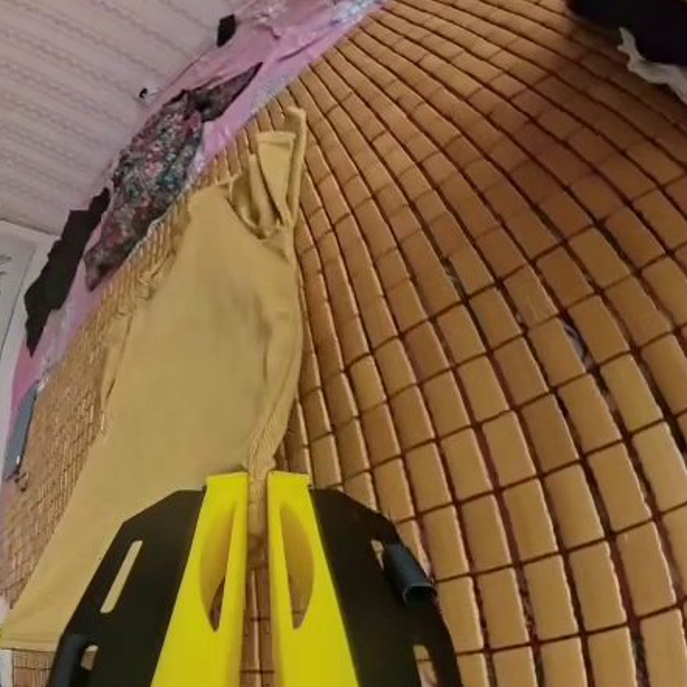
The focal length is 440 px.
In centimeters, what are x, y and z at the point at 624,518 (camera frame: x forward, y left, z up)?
(15.2, -11.8, -6.1)

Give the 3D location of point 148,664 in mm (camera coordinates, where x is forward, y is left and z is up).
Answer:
(51, 30, -50)

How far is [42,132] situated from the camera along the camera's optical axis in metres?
1.31

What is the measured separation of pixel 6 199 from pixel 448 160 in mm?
1828

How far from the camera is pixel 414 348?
0.26 m

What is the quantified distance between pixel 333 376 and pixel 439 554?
134 millimetres

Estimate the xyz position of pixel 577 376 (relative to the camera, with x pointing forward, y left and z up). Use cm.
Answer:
(19.3, -10.9, -0.9)

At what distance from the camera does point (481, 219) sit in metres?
0.27

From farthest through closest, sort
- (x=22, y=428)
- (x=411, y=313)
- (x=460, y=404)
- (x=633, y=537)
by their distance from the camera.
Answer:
1. (x=22, y=428)
2. (x=411, y=313)
3. (x=460, y=404)
4. (x=633, y=537)

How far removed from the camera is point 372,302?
0.29 meters

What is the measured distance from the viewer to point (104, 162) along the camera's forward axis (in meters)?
1.48

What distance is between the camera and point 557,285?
0.22 m

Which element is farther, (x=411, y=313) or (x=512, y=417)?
(x=411, y=313)

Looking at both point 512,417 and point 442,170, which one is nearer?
point 512,417

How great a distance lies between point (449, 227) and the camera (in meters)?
0.28

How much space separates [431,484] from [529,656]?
9.4cm

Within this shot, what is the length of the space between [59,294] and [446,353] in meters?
1.22

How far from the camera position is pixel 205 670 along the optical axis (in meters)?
0.05

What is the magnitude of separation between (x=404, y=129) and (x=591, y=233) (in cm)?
19.9

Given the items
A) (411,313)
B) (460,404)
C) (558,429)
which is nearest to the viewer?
(558,429)

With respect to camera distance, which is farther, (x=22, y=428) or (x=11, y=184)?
(x=11, y=184)

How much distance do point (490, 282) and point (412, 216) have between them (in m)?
0.09

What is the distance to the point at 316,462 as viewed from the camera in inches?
10.37
